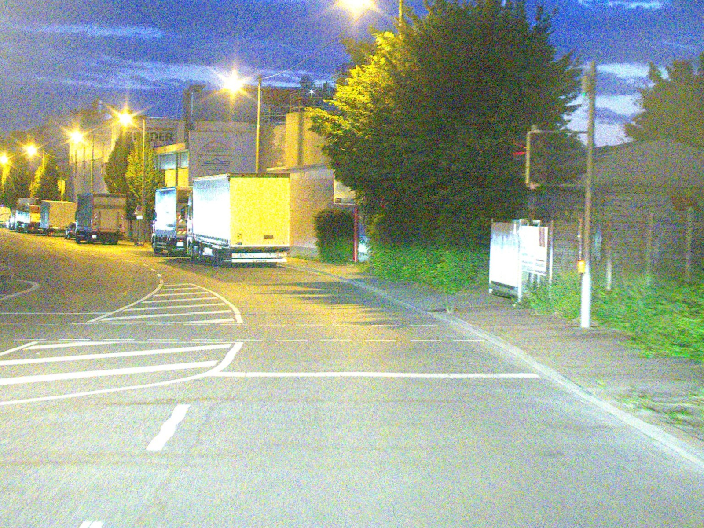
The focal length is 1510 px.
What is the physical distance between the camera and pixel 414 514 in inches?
340

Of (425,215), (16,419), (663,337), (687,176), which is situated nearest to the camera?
(16,419)

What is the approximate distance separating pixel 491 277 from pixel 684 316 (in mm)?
19212

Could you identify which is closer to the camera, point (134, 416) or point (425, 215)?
point (134, 416)

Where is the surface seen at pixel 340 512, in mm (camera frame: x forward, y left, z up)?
(8706, 65, -1427)

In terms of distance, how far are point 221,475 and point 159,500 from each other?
1081 mm

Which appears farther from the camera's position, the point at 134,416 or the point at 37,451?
the point at 134,416

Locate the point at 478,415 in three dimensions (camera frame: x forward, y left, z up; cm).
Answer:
(1394, -116, -138)

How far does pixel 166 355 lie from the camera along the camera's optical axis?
2079 cm

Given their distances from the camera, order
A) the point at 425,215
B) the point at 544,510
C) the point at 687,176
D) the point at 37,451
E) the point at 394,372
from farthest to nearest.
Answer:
the point at 425,215, the point at 687,176, the point at 394,372, the point at 37,451, the point at 544,510

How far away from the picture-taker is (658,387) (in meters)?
15.5

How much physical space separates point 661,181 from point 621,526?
34.5 metres

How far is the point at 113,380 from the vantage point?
54.9 feet

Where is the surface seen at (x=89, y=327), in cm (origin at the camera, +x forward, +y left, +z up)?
(2732, 476, -114)

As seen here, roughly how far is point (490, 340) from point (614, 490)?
14754 mm

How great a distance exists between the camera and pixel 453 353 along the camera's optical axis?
21.5 m

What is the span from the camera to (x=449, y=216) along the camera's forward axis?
44.5m

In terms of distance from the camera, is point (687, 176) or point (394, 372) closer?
point (394, 372)

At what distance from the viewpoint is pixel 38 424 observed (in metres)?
12.7

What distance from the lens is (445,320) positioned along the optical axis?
30.5 m

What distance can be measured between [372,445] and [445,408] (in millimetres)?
2754

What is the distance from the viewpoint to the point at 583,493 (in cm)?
960

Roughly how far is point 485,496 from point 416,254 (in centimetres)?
3728
